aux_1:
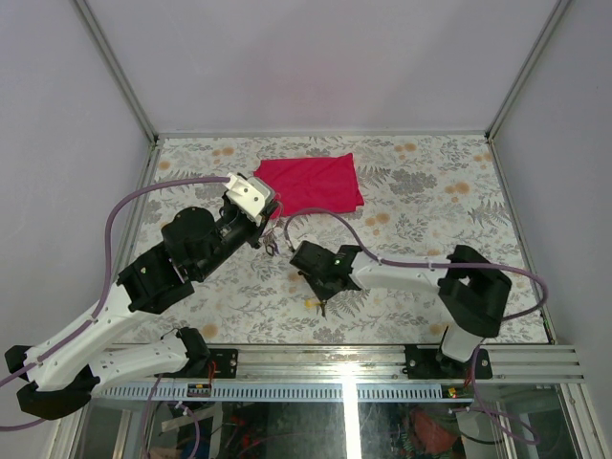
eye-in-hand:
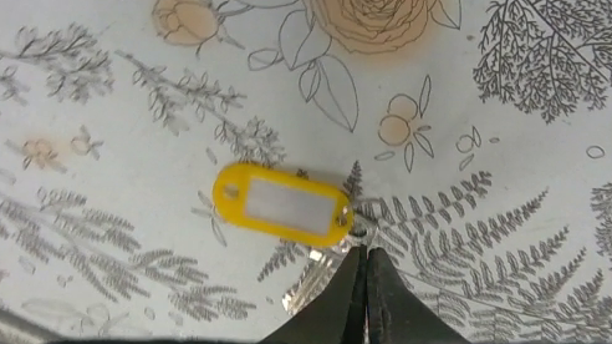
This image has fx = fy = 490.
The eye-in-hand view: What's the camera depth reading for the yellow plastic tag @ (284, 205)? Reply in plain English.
Around 6.6 inches.
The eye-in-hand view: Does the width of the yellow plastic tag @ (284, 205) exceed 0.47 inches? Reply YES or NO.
YES
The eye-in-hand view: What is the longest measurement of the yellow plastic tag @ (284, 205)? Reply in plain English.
1.9 inches or so.
